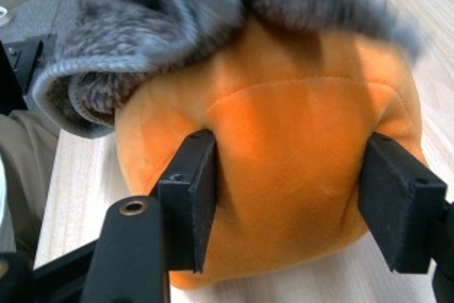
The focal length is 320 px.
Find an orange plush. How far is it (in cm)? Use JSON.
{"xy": [292, 94], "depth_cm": 8.4}
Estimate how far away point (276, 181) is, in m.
0.087
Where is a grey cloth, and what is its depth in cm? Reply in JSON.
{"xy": [132, 41], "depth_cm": 9.2}
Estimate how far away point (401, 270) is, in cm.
7.5
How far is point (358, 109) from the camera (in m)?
0.088
